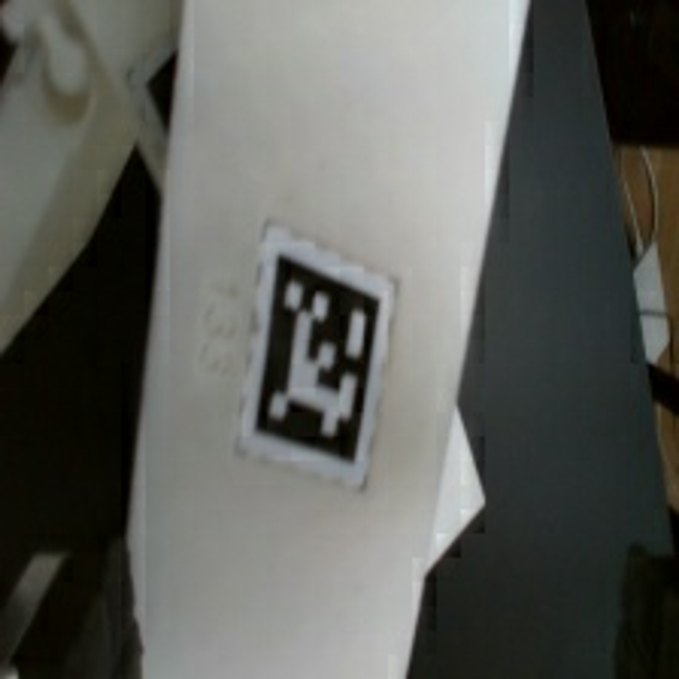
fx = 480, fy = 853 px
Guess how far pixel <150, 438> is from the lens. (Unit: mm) 80 millimetres
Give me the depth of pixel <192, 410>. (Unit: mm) 82 millimetres
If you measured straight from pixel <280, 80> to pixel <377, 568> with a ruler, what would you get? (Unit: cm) 5.6 centimetres
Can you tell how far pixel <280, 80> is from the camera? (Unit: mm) 78 millimetres
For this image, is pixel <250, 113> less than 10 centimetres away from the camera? yes
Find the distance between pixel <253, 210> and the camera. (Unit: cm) 8.0 centimetres
